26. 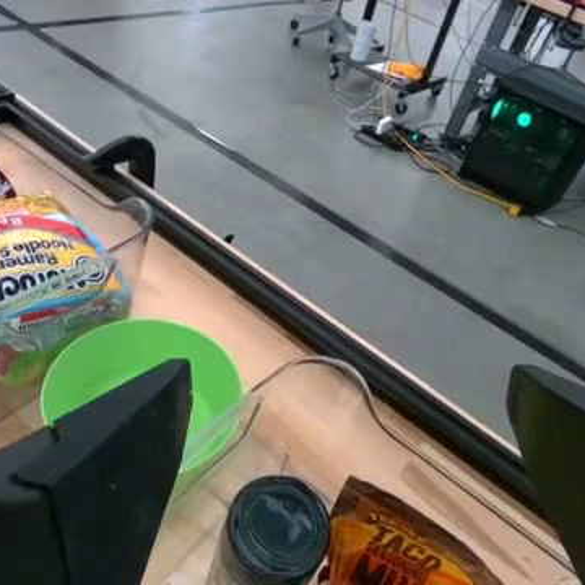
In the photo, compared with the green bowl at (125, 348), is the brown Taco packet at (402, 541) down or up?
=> down
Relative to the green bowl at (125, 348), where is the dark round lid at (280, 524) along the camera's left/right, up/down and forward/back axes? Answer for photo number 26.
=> right 114 millimetres, then down 58 millimetres, then back 147 millimetres
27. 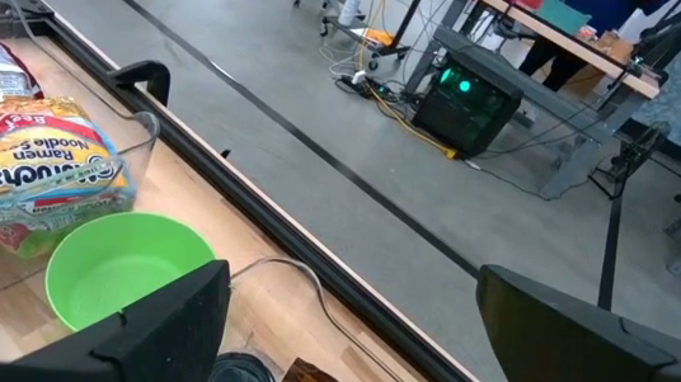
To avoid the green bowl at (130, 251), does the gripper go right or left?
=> right
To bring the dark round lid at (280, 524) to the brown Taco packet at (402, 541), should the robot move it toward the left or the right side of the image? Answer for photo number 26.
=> right
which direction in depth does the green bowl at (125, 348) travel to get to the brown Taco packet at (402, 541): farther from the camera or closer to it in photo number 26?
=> closer
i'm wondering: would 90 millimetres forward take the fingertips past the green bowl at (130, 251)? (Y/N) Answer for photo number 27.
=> N
